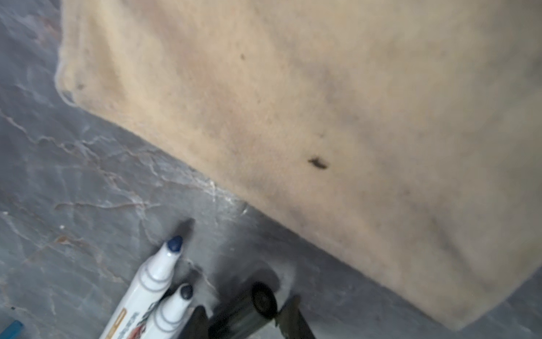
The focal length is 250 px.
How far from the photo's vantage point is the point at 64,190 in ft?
0.302

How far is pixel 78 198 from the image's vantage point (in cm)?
9.2

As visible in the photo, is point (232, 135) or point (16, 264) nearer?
point (232, 135)

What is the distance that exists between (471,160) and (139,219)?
0.103 m

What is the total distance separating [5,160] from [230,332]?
0.114m

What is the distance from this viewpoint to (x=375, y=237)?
2.79 inches

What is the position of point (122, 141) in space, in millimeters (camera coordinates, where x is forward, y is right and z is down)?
(79, -51, -9)

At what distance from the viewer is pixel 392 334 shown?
3.56 inches

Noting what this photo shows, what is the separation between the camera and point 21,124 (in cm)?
8.3

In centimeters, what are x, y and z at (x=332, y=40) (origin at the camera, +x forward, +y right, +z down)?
(5.5, 1.3, -2.6)

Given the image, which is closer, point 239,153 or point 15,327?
point 239,153

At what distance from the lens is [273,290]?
9.3 centimetres

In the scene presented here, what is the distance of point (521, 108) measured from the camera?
2.19 inches

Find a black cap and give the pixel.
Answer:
[243,321]

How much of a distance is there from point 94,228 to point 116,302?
0.142 feet

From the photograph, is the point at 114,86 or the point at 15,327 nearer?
the point at 114,86

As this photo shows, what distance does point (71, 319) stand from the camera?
130 millimetres

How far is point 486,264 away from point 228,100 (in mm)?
77
